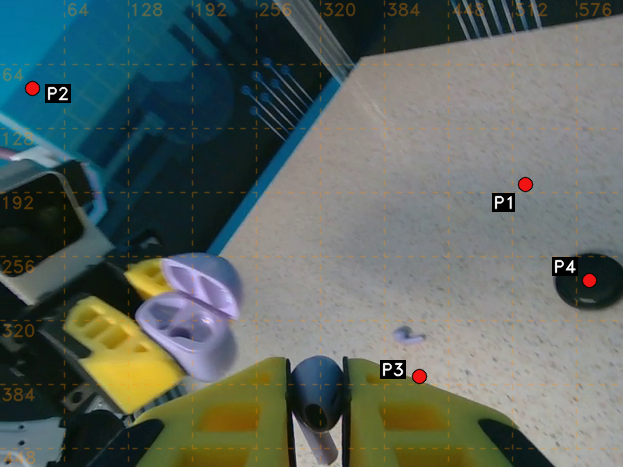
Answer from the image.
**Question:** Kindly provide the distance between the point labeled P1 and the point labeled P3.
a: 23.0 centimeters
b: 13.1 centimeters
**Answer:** a

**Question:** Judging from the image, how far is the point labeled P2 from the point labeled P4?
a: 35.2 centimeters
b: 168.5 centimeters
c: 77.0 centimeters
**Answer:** c

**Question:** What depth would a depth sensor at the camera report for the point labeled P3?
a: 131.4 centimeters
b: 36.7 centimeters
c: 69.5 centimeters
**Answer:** b

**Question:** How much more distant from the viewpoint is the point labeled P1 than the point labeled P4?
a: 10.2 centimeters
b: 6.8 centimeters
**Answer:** a

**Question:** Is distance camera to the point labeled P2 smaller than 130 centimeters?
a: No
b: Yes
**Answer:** b

